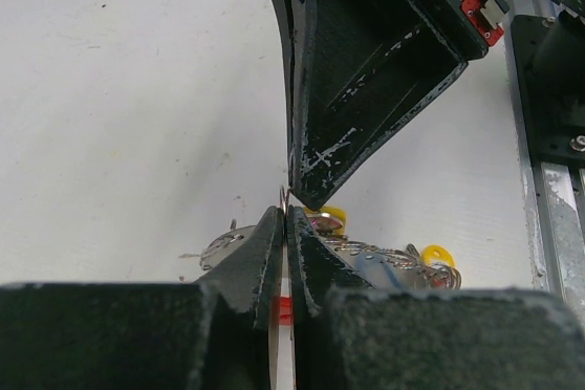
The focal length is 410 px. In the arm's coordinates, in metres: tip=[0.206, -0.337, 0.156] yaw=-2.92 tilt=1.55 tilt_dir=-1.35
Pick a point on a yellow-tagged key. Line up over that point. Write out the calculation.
Yellow-tagged key: pixel (432, 255)
Where the gripper would land: (291, 331)
Gap right in the picture ≈ 0.096 m
Gap up in the picture ≈ 0.050 m
Picture right, in the arm's axes = (cos(yaw), sin(yaw)) = (cos(-2.92), sin(-2.92)) = (-0.976, -0.220)
Picture up, in the arm's axes = (-sin(yaw), cos(yaw)) = (0.220, -0.976)
Move = gap right × picture right + gap up × picture up = 0.096 × (-0.976, -0.220) + 0.050 × (0.220, -0.976) = (-0.083, -0.070) m
Goal = tip + move = (0.206, -0.337) + (-0.083, -0.070) = (0.123, -0.407) m
Length of the move = √((-0.083)² + (-0.070)²) = 0.109 m
Lined up before moving (within 0.02 m)? 0.109 ≥ 0.02, so no
